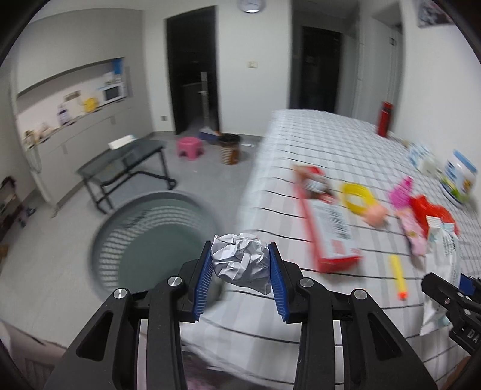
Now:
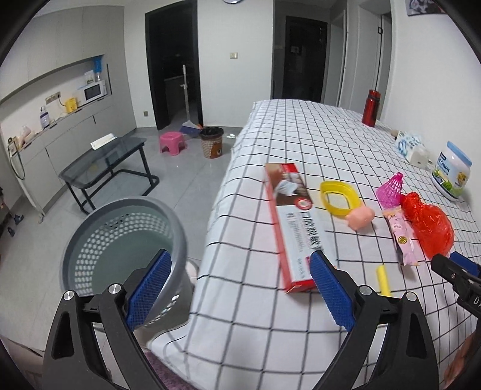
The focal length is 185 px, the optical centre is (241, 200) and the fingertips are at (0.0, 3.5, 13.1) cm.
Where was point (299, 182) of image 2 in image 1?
[324, 183]
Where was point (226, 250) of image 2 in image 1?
[263, 236]
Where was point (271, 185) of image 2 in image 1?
[298, 185]
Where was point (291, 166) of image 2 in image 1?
[316, 170]
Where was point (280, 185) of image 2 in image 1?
[308, 184]
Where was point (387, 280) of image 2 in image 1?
[399, 269]
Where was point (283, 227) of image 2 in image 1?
[314, 217]
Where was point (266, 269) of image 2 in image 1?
[300, 253]
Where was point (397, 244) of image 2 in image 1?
[407, 239]
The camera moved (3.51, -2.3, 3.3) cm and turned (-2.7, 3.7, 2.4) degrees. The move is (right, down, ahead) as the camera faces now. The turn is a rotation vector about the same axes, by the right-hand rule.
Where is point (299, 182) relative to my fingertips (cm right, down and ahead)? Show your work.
Match in image 1: (324, 183)
Lens distortion: too large to triangulate
Depth ≈ 26.5 cm
Right of the camera ≈ 8.8 cm
Down from the camera ≈ -2.7 cm
Offset = (right, down, depth) - fingertips = (8.8, -2.7, 26.5) - (0.0, 3.5, 13.1) = (8.8, -6.2, 13.4) cm
Is that point where the fingertips would close? no
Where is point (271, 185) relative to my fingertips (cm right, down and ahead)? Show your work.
Match in image 1: (298, 185)
Lens distortion: too large to triangulate
Depth ≈ 26.1 cm
Right of the camera = (x - centre x) × depth / focal length = (271 - 241) × 26.1 / 185 = 4.2 cm
Down from the camera = (y - centre y) × depth / focal length = (185 - 200) × 26.1 / 185 = -2.1 cm
Offset = (right, down, depth) - fingertips = (4.2, -2.1, 26.1) - (0.0, 3.5, 13.1) = (4.2, -5.6, 13.0) cm
Is that point where the fingertips would close? no
